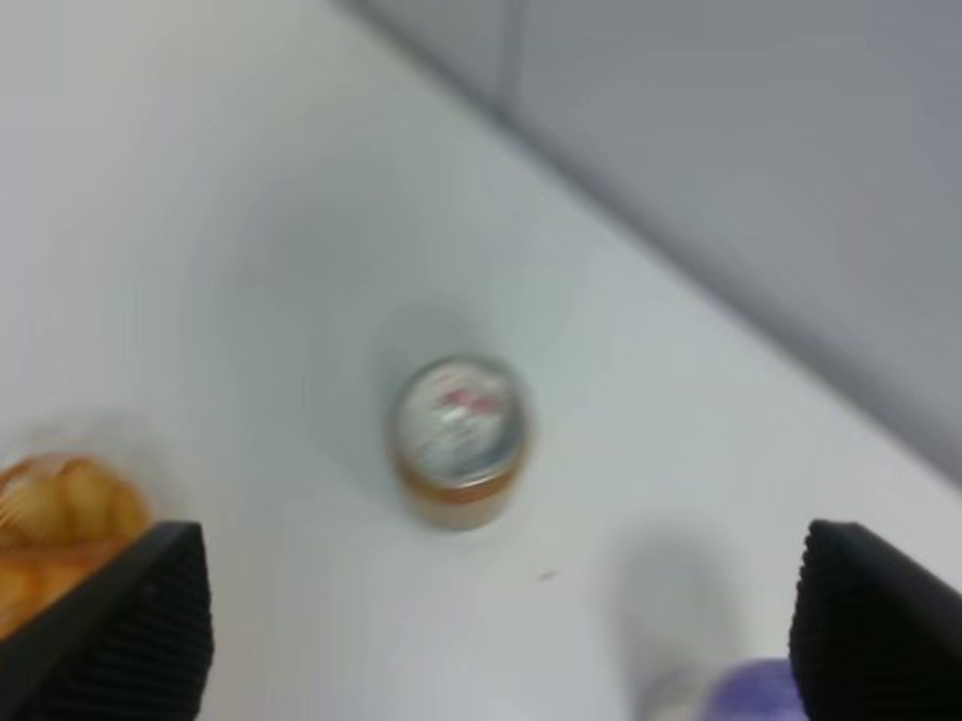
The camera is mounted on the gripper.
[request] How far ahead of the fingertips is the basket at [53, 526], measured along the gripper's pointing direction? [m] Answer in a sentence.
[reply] Measured along the approach axis, the fingertips are short of the basket at [53, 526] by 0.284 meters.
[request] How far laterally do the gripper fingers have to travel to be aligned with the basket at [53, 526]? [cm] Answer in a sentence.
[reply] I need to move sideways to line up with the basket at [53, 526], and the move is 20.0 centimeters left.
